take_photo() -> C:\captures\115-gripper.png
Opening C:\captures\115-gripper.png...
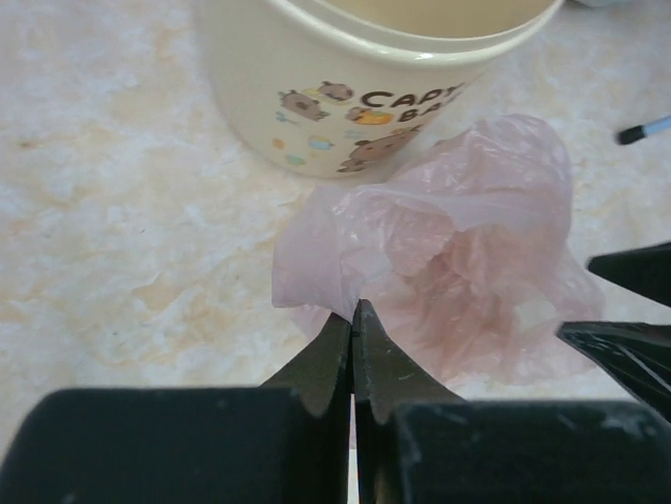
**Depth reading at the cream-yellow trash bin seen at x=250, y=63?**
about 0.290 m

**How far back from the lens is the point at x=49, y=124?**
about 0.405 m

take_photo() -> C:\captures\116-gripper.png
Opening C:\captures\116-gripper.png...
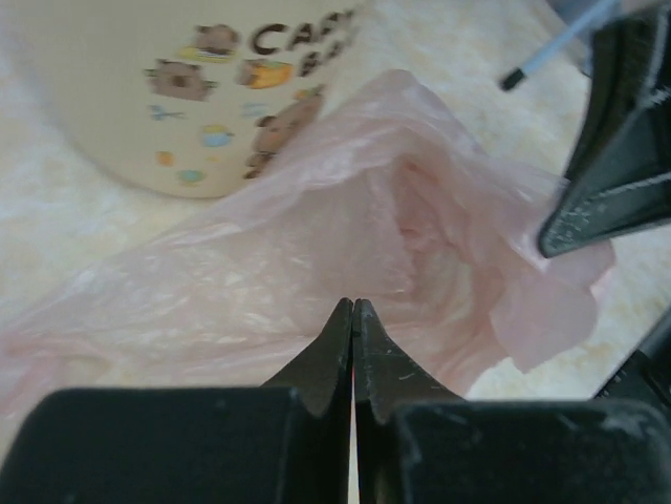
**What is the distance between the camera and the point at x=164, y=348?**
about 0.324 m

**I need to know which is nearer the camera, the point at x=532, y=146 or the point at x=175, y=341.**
the point at x=175, y=341

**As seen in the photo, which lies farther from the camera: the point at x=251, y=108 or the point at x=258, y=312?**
the point at x=258, y=312

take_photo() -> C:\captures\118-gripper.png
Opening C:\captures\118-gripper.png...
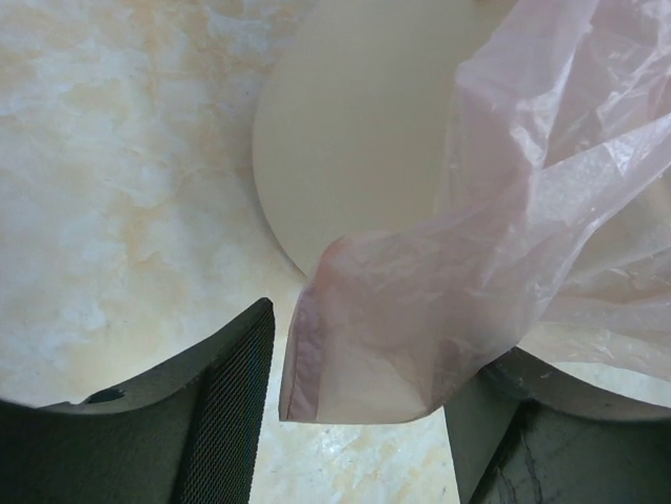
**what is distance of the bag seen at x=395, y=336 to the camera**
about 0.111 m

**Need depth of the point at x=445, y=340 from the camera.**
about 0.109 m

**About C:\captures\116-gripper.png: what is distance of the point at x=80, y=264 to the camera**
about 0.330 m

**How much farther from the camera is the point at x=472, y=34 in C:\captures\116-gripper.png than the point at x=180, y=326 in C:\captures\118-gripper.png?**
0.316 m

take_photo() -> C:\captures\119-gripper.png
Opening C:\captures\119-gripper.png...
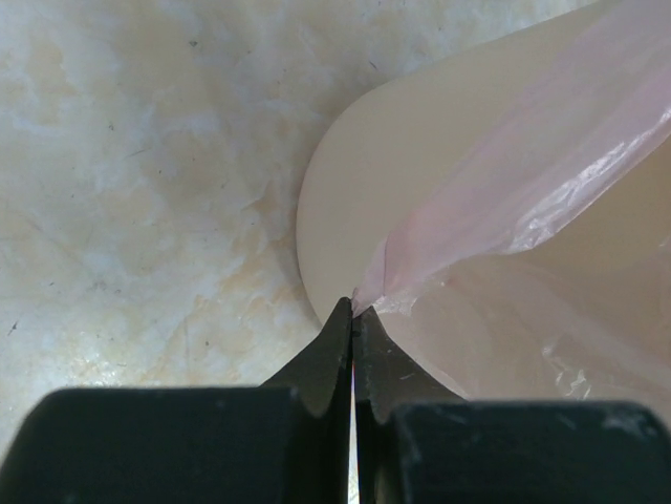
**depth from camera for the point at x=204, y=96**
about 0.250 m

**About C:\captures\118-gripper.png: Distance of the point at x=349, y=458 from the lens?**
about 0.312 m

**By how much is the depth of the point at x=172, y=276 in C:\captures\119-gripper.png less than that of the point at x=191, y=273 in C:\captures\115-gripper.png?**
0.161 m

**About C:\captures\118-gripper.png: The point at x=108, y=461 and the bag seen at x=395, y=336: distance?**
about 0.071 m

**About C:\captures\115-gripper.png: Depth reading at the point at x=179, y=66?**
about 0.441 m

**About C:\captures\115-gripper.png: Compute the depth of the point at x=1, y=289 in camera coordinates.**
about 0.373 m

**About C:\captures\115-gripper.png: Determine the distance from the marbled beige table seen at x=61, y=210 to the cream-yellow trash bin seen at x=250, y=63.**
about 0.224 m

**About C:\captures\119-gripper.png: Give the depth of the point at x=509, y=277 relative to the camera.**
about 0.159 m

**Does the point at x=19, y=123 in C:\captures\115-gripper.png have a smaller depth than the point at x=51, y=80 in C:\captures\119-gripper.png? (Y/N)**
N

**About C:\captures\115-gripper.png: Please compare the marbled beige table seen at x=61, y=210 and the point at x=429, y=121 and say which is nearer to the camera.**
the point at x=429, y=121

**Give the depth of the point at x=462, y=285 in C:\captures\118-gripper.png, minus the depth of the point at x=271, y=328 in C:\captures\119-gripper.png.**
-0.178 m

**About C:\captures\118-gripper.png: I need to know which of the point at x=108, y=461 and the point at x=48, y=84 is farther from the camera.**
the point at x=48, y=84

